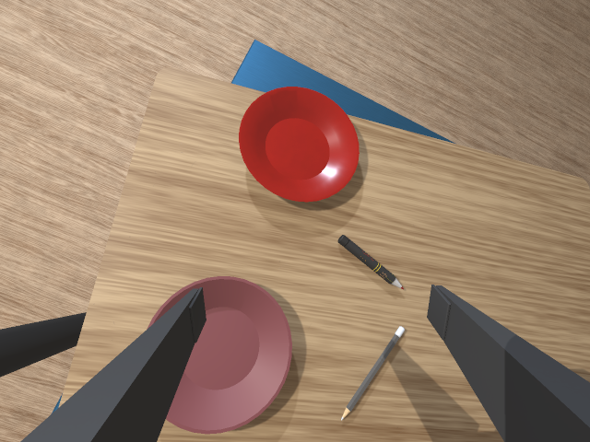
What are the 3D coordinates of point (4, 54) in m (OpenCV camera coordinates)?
(-1.118, -0.640, 1.151)

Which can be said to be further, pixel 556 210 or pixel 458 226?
pixel 556 210

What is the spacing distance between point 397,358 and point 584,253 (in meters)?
0.345

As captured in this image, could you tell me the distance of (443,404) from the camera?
0.350 meters

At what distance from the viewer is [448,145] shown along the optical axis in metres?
0.429

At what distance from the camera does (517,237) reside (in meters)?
0.424

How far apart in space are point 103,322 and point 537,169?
609 mm

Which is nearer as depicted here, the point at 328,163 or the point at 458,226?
the point at 328,163

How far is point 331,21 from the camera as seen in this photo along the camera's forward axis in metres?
1.540

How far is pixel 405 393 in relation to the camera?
1.122 ft

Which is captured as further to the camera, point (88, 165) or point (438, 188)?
point (88, 165)

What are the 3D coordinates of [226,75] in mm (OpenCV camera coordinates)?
(-308, -656, 1345)

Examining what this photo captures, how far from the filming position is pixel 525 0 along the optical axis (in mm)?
1928

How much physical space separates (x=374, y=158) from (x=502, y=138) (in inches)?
65.31

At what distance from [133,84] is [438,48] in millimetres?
1582

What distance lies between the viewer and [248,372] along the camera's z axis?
306mm

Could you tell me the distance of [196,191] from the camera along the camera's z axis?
0.336m
